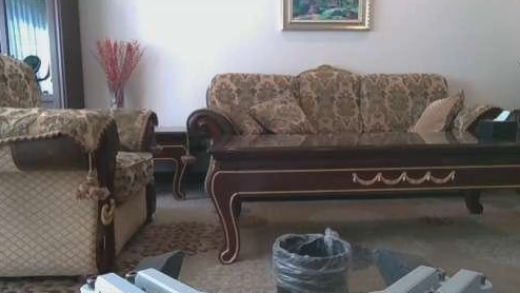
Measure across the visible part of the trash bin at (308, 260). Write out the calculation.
Actual size: about 22.3 cm
Endpoints: (271, 262), (350, 259)
Size in the image = sqrt((350 - 271)^2 + (262 - 259)^2) = 79 px
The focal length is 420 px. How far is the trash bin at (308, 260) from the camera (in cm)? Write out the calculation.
Depth = focal length * actual size / size in the image = 420 * 22.3 / 79 = 118.6 cm
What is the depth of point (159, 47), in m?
3.678
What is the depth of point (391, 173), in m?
1.786
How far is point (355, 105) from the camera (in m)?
3.521
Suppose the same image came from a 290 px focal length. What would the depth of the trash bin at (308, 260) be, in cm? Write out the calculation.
Depth = focal length * actual size / size in the image = 290 * 22.3 / 79 = 81.9 cm
